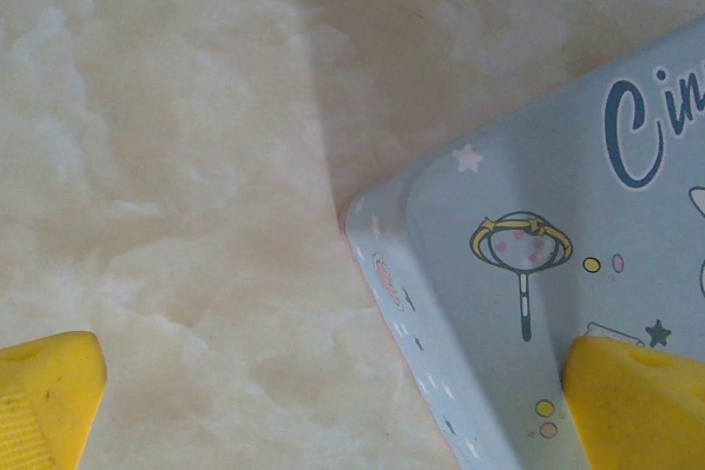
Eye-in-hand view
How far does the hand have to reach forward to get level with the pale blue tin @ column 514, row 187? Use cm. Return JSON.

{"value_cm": 1.6}

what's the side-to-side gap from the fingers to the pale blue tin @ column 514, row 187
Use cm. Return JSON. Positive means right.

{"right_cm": 3.7}

